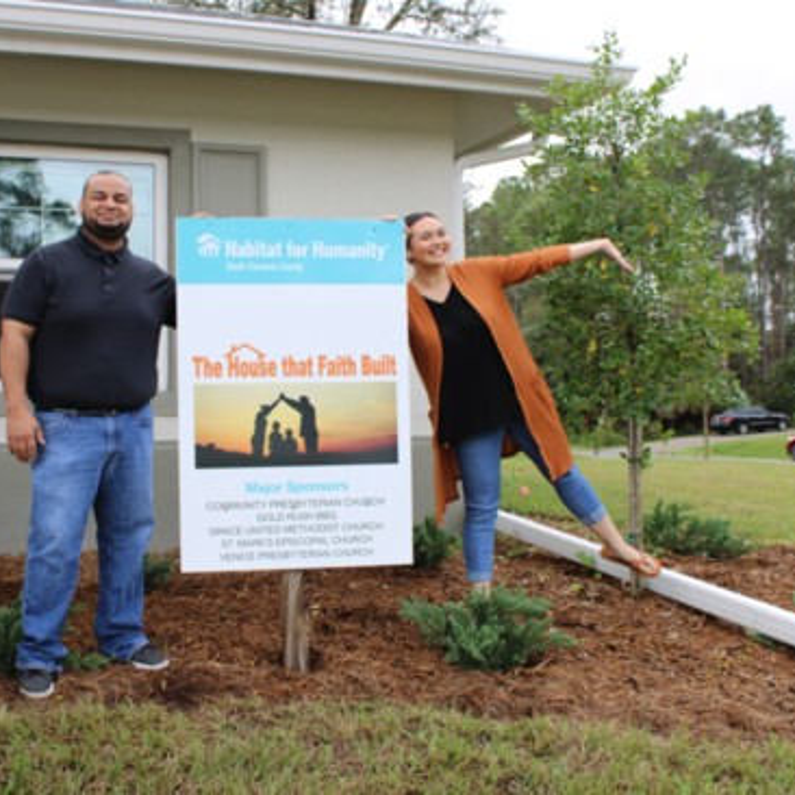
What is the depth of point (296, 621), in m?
3.457
